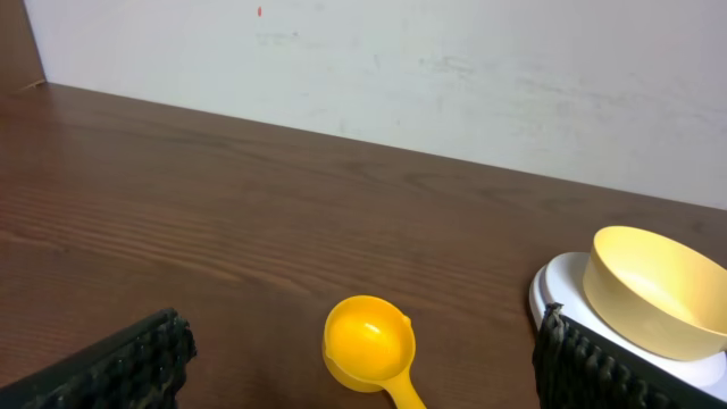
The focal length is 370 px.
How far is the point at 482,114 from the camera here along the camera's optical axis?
0.579m

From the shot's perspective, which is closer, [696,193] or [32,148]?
[32,148]

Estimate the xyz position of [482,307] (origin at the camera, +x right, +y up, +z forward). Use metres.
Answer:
(0.105, -0.094, 0.337)

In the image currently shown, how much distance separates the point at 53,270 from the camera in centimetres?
28.7

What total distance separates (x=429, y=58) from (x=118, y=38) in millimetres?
479

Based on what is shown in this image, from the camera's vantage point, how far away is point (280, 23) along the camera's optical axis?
0.535m

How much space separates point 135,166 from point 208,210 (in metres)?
0.128

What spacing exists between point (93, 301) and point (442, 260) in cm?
30.3

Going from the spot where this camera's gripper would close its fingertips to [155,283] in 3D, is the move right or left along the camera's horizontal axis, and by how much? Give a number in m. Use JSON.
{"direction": "left", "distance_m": 0.169}

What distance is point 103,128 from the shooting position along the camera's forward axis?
498 mm

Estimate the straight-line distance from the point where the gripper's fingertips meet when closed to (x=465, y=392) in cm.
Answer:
20.7

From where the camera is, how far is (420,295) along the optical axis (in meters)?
0.334

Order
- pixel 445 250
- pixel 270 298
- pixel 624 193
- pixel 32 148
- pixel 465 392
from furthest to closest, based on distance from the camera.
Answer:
1. pixel 624 193
2. pixel 32 148
3. pixel 445 250
4. pixel 270 298
5. pixel 465 392

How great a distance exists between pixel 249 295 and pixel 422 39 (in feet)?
1.399

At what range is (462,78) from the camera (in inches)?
21.83

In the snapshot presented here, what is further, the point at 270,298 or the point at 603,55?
the point at 603,55

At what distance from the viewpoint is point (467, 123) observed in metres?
0.587

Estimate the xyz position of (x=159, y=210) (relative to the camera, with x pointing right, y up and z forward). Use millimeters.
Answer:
(-210, -6, 372)

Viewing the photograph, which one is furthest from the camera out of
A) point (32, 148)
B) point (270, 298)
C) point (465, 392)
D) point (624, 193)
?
point (624, 193)

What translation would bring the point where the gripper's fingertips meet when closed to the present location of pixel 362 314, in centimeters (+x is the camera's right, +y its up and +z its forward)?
(-0.2, -5.0, 18.7)

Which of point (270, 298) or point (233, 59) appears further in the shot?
point (233, 59)

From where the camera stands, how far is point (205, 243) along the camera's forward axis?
34.3 centimetres

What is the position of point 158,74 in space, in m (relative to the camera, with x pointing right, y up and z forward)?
(-0.335, 0.210, 0.588)

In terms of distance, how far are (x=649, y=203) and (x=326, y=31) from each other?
0.582 meters

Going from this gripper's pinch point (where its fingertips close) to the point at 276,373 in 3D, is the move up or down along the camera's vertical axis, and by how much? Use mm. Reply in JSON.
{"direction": "down", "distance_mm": 81}

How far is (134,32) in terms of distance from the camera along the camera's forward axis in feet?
1.831

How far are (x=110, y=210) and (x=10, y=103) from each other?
1.076ft
